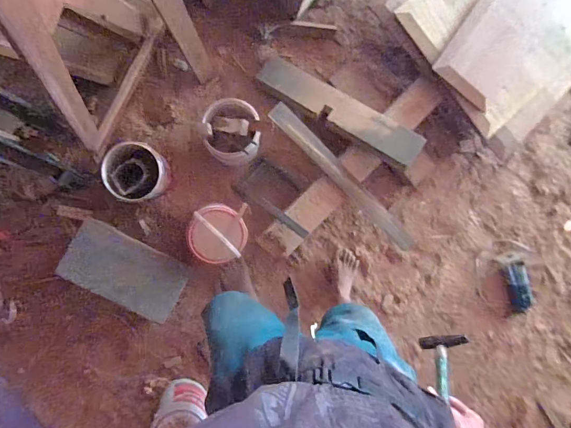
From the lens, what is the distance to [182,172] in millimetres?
1269

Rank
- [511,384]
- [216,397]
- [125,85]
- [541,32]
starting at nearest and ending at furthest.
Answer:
[216,397] → [125,85] → [541,32] → [511,384]

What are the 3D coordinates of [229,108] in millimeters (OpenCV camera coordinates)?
(-173, -319, 1113)

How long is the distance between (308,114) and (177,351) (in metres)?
0.916

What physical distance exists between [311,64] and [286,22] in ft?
0.511

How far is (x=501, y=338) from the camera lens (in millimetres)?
1411

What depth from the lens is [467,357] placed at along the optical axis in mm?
1381

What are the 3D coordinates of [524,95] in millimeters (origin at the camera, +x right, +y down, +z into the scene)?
(787, -395, 1281)

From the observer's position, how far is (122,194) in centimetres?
107.5

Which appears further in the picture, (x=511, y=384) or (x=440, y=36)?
(x=511, y=384)

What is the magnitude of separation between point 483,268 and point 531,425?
587mm

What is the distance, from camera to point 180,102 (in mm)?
1222

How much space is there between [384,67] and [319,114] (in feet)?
0.951

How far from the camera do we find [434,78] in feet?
4.018

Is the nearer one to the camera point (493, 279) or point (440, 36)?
point (440, 36)

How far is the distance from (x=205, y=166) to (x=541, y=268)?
1295 mm

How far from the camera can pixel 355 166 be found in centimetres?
124.5

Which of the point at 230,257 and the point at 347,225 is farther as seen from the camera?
the point at 347,225

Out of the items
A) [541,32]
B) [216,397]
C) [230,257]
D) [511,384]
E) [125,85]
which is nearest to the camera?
[216,397]

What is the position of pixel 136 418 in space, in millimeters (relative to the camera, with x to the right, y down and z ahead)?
(-506, 693, 1221)

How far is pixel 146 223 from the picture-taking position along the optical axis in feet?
4.004

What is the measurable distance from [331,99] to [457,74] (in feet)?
1.300

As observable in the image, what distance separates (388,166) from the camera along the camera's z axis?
1.245 metres
